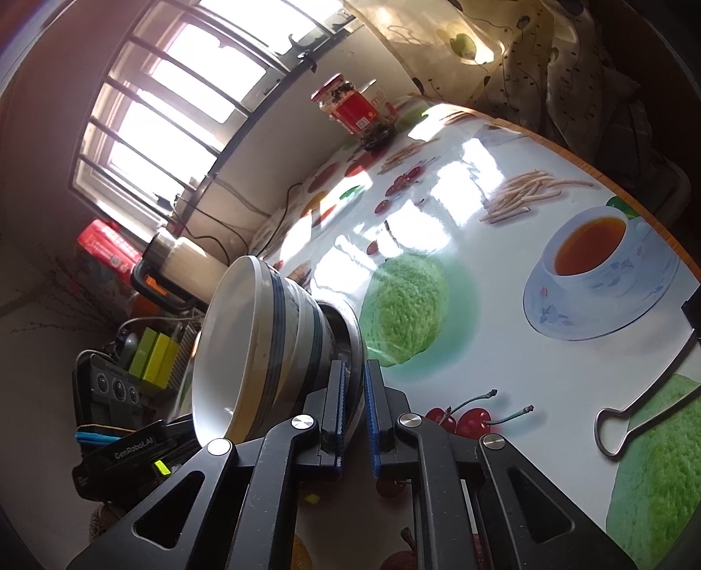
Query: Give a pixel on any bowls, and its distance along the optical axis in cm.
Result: (x=259, y=346), 10 cm
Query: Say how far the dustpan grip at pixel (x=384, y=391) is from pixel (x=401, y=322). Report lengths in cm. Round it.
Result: I'd need a view that shows the dustpan grip, and this one doesn't.
